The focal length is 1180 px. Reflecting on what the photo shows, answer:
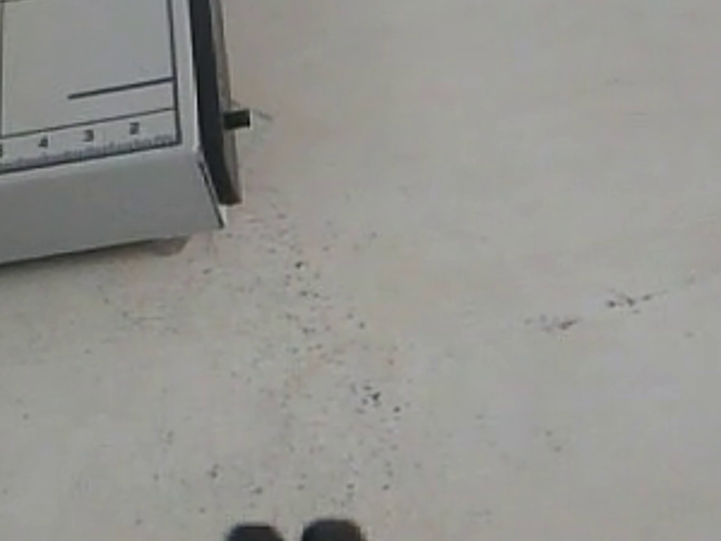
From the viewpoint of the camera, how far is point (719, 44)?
11.65 inches

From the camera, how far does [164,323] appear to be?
0.274 meters

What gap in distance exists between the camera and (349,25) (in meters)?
0.313

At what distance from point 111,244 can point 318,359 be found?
0.057 metres

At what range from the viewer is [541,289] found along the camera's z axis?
0.880 feet

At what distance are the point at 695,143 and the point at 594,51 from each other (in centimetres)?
3.6

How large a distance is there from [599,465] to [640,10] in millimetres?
122

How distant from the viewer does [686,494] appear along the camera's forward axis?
0.242 meters

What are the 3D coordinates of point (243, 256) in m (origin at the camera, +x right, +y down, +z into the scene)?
(-0.028, -0.003, 0.281)

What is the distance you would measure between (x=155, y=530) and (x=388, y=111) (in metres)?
0.118

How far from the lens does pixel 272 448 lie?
0.839ft

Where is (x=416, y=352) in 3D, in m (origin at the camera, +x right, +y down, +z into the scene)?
(0.013, 0.018, 0.264)

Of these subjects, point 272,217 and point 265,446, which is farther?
point 272,217

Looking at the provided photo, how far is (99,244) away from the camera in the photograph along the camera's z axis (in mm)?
277

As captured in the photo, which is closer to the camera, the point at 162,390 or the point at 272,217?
the point at 162,390

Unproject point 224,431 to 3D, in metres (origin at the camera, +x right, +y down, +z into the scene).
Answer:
(-0.030, 0.036, 0.259)

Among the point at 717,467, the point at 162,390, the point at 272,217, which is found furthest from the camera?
the point at 272,217

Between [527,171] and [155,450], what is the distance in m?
0.109

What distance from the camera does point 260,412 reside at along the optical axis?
26.0cm

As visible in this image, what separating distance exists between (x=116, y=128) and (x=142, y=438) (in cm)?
6.9

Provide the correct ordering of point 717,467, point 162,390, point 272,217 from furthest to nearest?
point 272,217
point 162,390
point 717,467

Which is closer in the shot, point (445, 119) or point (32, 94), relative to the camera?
point (32, 94)

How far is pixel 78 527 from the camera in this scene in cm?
25.1
